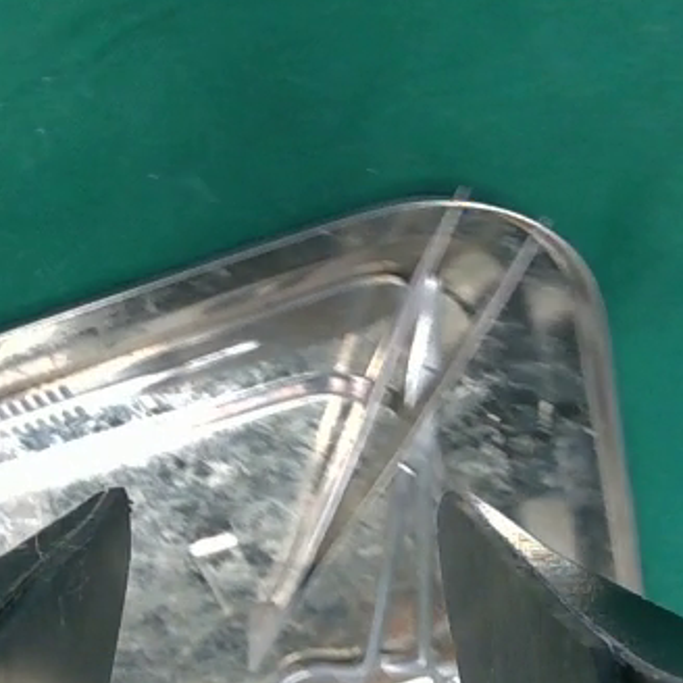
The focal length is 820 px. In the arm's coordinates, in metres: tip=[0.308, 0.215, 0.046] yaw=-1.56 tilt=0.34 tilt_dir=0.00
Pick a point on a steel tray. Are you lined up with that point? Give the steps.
Steel tray: at (198, 390)
Going straight down, the gripper lands at: (284, 421)
Error right in the image ≈ -0.018 m
Error up in the image ≈ 0.008 m
Image right, in the arm's axes = (cos(yaw), sin(yaw)) = (cos(-1.56), sin(-1.56)) = (0.011, -1.000)
Image up, in the arm's axes = (-sin(yaw), cos(yaw)) = (1.000, 0.011)
Move = error right × image right + error up × image up = -0.018 × (0.011, -1.000) + 0.008 × (1.000, 0.011) = (0.008, 0.018) m
Goal = tip + move = (0.308, 0.215) + (0.008, 0.018) = (0.316, 0.233) m
Length of the move = √(0.008² + 0.018²) = 0.01970 m
Lined up (within 0.02 m)? 0.01970 < 0.02, so yes
